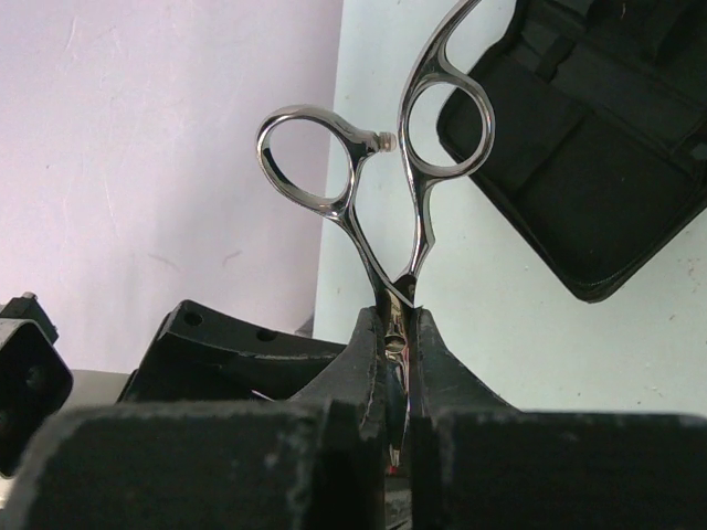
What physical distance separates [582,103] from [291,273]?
567 mm

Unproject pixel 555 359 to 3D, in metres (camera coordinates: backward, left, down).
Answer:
(-0.328, -0.145, 0.068)

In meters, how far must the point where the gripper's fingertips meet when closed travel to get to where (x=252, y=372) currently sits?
0.10

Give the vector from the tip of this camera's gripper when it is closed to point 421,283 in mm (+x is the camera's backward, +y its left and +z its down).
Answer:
(-338, -56, 1)

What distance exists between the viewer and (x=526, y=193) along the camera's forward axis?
0.32 m

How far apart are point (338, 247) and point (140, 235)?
0.909 feet

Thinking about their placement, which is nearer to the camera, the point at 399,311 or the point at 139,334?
the point at 399,311

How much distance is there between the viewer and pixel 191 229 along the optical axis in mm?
722

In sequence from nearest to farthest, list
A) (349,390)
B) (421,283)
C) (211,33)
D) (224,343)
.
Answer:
(349,390) < (224,343) < (421,283) < (211,33)

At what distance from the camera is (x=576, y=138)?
11.75 inches

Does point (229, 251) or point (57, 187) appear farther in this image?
point (229, 251)

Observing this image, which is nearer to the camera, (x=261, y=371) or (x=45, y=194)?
(x=261, y=371)

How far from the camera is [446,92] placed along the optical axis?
18.12 inches

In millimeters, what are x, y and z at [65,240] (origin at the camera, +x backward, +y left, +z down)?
(-658, 373, -32)

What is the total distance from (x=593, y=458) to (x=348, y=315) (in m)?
0.61

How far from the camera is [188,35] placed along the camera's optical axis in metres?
0.68

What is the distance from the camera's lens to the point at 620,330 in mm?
283

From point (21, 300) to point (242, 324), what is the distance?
0.267ft

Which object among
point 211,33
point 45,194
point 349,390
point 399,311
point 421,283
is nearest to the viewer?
point 349,390

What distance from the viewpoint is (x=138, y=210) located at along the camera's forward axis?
0.69 m

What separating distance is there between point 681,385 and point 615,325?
52 millimetres

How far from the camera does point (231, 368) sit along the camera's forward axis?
0.22 meters

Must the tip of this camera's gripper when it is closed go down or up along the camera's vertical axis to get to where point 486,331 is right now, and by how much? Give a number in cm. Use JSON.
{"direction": "down", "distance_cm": 3.9}

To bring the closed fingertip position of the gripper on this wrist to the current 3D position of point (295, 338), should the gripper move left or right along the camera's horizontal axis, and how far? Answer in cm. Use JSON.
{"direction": "left", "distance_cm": 4.1}

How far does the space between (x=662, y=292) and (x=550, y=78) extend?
17.0 centimetres

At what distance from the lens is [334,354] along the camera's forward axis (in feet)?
0.69

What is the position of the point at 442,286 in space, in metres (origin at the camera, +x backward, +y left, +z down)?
(-0.452, -0.086, 0.021)
